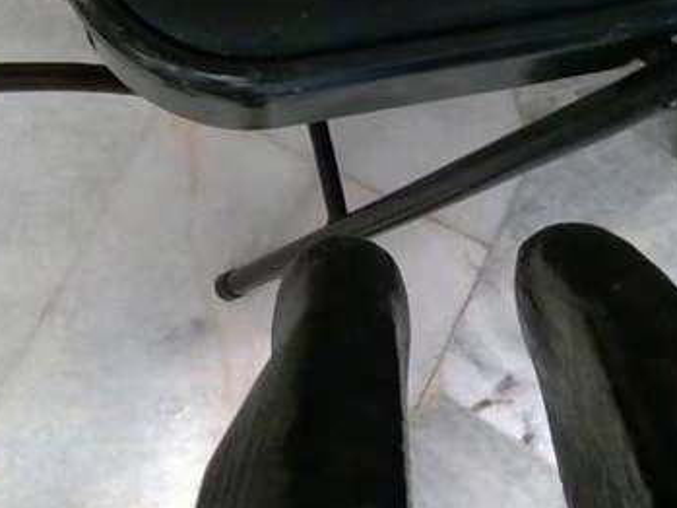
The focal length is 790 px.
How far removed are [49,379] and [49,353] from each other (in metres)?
0.021

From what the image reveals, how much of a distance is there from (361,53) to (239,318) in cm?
42.8

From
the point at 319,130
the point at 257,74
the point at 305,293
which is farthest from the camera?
the point at 319,130

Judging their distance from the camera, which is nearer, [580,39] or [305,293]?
[305,293]

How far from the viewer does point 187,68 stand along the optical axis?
11.01 inches

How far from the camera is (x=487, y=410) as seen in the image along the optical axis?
0.685 meters

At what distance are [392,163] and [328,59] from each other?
0.426 m

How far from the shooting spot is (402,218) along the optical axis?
0.458 metres

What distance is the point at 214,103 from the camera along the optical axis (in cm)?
28.8

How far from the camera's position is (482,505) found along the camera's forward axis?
0.674 m

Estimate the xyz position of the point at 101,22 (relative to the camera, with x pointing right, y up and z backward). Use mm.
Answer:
(-84, 82, -279)

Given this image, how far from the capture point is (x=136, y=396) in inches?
26.34

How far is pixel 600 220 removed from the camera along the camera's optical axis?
70.8 cm

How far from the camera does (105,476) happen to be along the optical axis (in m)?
0.660

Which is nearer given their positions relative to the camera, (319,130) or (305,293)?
(305,293)

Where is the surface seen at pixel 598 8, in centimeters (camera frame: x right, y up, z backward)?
(10.1, 9.5, -29.6)

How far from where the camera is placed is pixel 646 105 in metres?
0.333

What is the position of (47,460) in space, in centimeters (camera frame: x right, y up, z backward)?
(-24.4, -17.4, -66.1)

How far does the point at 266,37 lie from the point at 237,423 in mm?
229

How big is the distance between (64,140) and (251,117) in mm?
445

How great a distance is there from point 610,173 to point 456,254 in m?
0.166

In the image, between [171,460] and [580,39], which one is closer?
[580,39]

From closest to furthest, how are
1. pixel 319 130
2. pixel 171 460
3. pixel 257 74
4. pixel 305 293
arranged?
pixel 305 293
pixel 257 74
pixel 319 130
pixel 171 460
